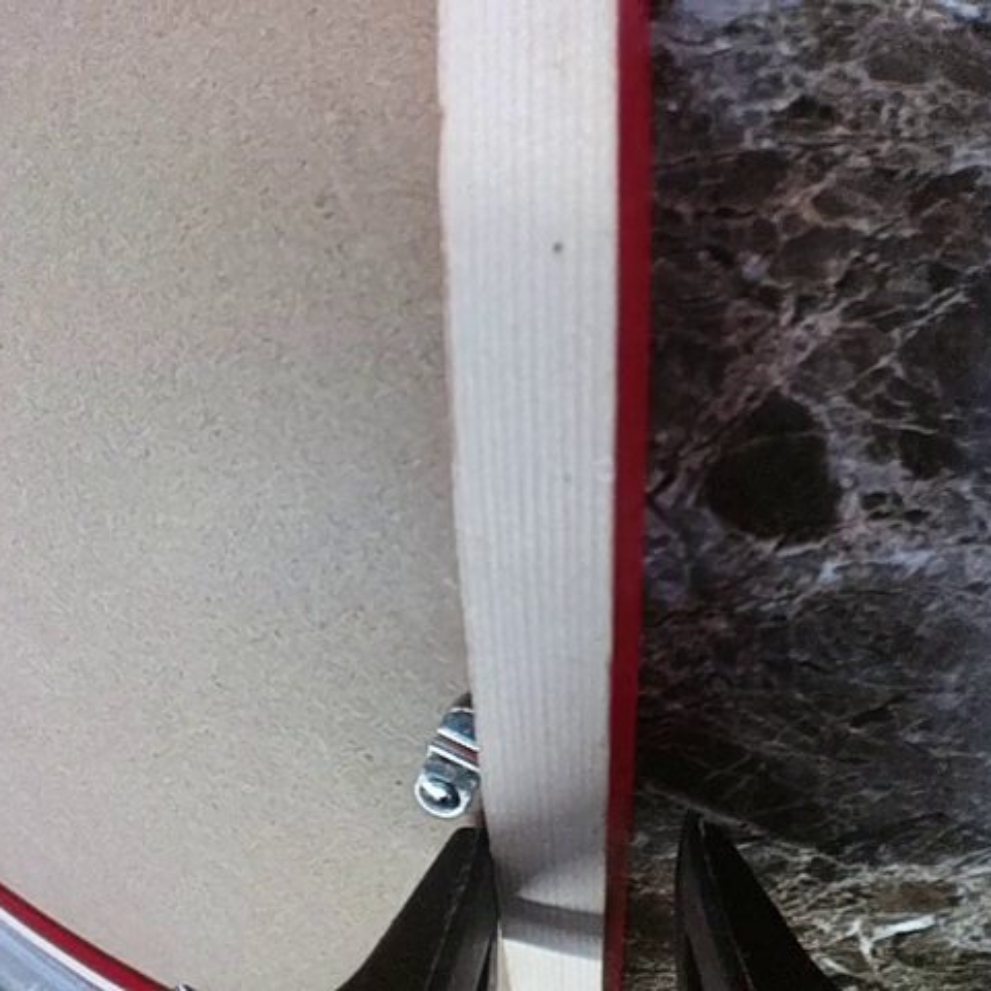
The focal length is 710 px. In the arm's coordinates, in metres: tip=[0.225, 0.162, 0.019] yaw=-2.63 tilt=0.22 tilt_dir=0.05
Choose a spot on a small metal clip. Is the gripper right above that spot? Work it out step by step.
Small metal clip: at (446, 785)
Where the gripper would land: (589, 855)
Offset right in the picture ~ -0.022 m
Offset up in the picture ~ 0.009 m
Picture right, in the arm's axes = (cos(yaw), sin(yaw)) = (cos(-2.63), sin(-2.63)) = (-0.872, -0.490)
Picture up, in the arm's axes = (-sin(yaw), cos(yaw)) = (0.490, -0.872)
Move = offset right * picture right + offset up * picture up = -0.022 * (-0.872, -0.490) + 0.009 * (0.490, -0.872) = (0.024, 0.003) m
New position = tip + move = (0.225, 0.162) + (0.024, 0.003) = (0.249, 0.165) m
Length of the move = sqrt(0.024**2 + 0.003**2) = 0.024 m
Lined up (within 0.02 m)? 0.024 >= 0.02, so no
